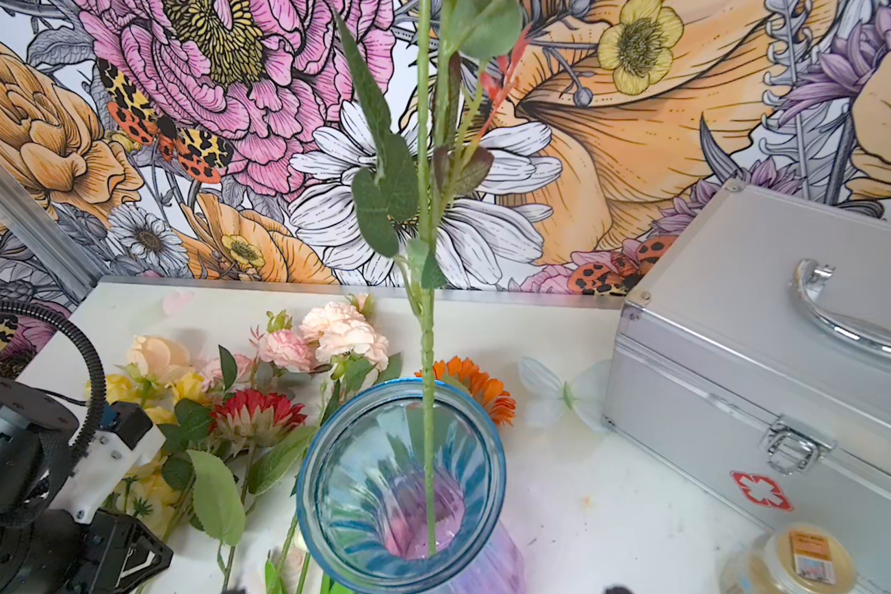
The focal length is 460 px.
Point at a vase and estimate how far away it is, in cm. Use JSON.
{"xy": [346, 501], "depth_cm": 24.0}
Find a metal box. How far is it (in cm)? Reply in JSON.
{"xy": [857, 430], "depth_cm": 25.6}
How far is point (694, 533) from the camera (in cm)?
37.3
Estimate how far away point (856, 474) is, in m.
0.273
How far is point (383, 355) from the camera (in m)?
0.503
